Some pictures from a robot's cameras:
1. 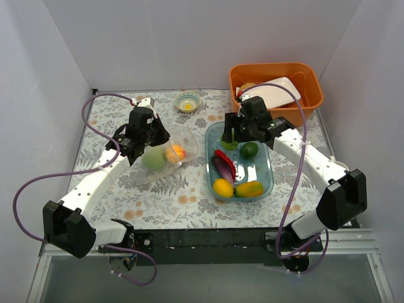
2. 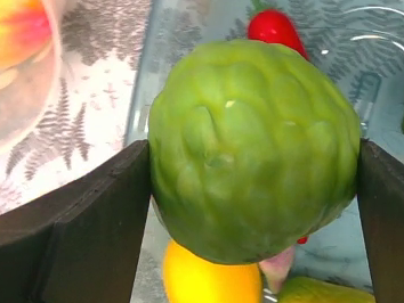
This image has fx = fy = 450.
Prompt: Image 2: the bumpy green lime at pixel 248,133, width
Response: roughly 6.3 centimetres

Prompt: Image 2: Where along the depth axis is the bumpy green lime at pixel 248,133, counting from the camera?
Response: roughly 12.1 centimetres

